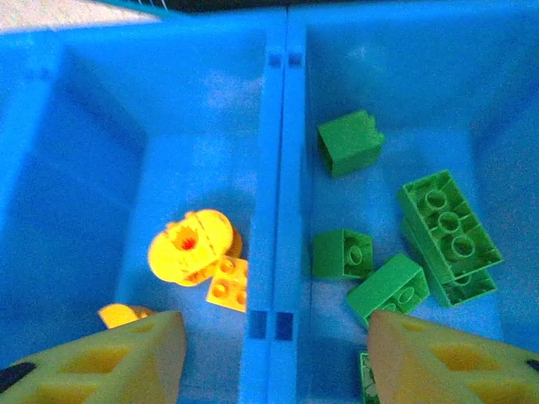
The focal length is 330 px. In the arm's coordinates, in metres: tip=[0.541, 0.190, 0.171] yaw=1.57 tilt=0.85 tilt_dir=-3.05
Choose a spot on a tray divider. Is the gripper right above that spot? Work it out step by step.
Tray divider: at (271, 211)
Spot straight below the gripper: (287, 330)
Gap right in the picture: about -0.006 m
Gap up in the picture: about 0.050 m
Picture right, in the arm's axes = (cos(yaw), sin(yaw)) = (cos(1.57), sin(1.57)) = (0.001, 1.000)
Picture up, in the arm's axes = (-sin(yaw), cos(yaw)) = (-1.000, 0.001)
Move = gap right * picture right + gap up * picture up = -0.006 * (0.001, 1.000) + 0.050 * (-1.000, 0.001) = (-0.050, -0.006) m
Target = tip + move = (0.541, 0.190) + (-0.050, -0.006) = (0.491, 0.184) m
Distance to move = sqrt((-0.050)^2 + (-0.006)^2) = 0.050 m
Lined up (within 0.02 m)? 0.050 >= 0.02, so no
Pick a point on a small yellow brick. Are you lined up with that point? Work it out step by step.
Small yellow brick: at (228, 285)
Spot straight below the gripper: (287, 330)
Gap right in the picture: about -0.042 m
Gap up in the picture: about 0.028 m
Picture right, in the arm's axes = (cos(yaw), sin(yaw)) = (cos(1.57), sin(1.57)) = (0.001, 1.000)
Picture up, in the arm's axes = (-sin(yaw), cos(yaw)) = (-1.000, 0.001)
Move = gap right * picture right + gap up * picture up = -0.042 * (0.001, 1.000) + 0.028 * (-1.000, 0.001) = (-0.028, -0.042) m
Target = tip + move = (0.541, 0.190) + (-0.028, -0.042) = (0.513, 0.148) m
Distance to move = sqrt((-0.028)^2 + (-0.042)^2) = 0.050 m
Lined up (within 0.02 m)? 0.050 >= 0.02, so no
